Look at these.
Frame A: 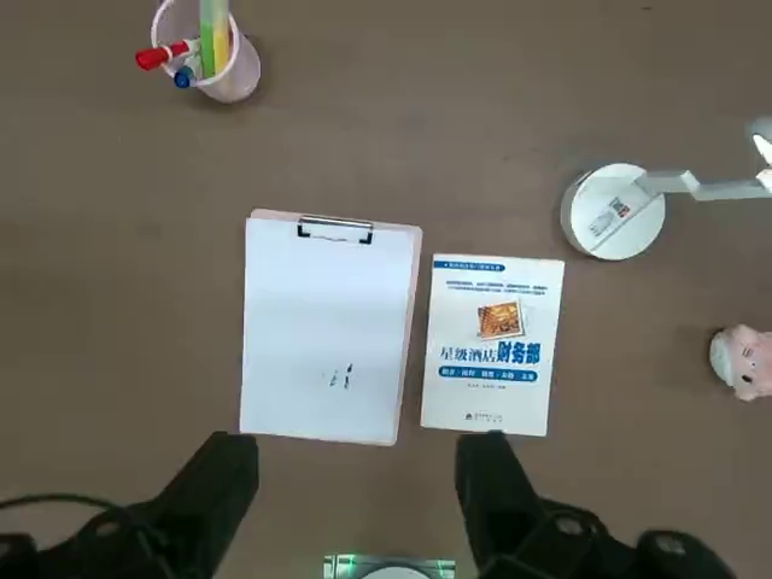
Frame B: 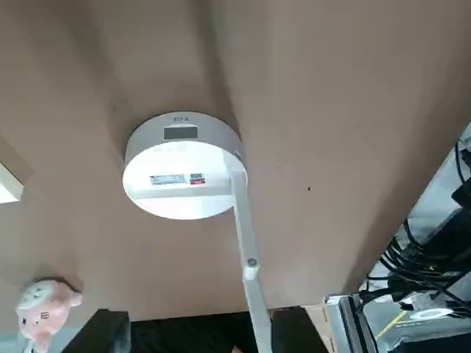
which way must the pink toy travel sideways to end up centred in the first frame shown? Left.
